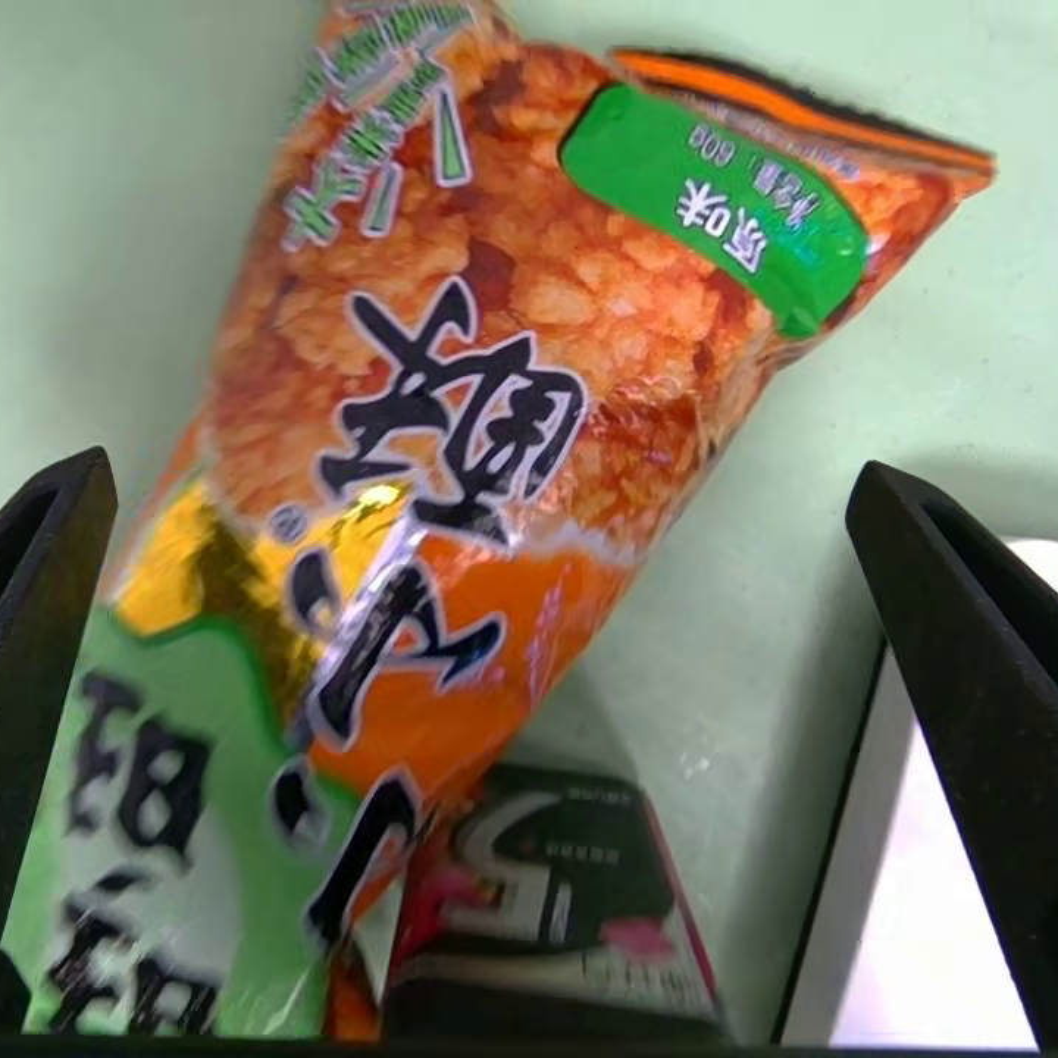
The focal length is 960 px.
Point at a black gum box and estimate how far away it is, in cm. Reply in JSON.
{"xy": [548, 945], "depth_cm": 12.0}
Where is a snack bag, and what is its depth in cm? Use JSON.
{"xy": [548, 259], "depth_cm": 11.6}
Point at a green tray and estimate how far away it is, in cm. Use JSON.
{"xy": [19, 152], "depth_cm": 17.3}
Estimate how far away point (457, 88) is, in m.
0.12
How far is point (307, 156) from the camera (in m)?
0.13
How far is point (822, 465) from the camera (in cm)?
16.7
